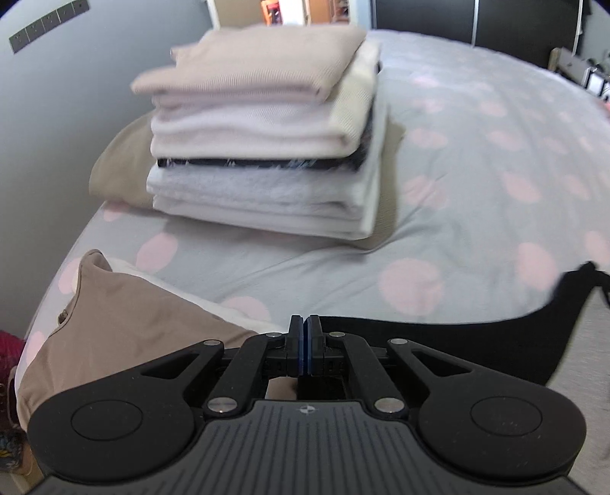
(1) Tell me how far into the scene the spot at pixel (x=118, y=353) sits, measured from the camera.
Solution: 18.3 cm.
(2) Check whether the distance from the camera to the spot at pixel (x=218, y=322) exceeds 30 cm. True or false?
Solution: False.
(3) Need depth of the spot at pixel (x=544, y=216) from the camera.
Solution: 32.4 cm.
(4) Work out how far the spot at pixel (x=202, y=35) is from the camera's viewpoint.
Solution: 127.7 cm.
(5) How far do you reckon the spot at pixel (x=544, y=216) is from the spot at pixel (x=113, y=297)?
Solution: 55.5 cm.
(6) Distance of the spot at pixel (x=113, y=297) from the lens?
Solution: 20.3 cm.
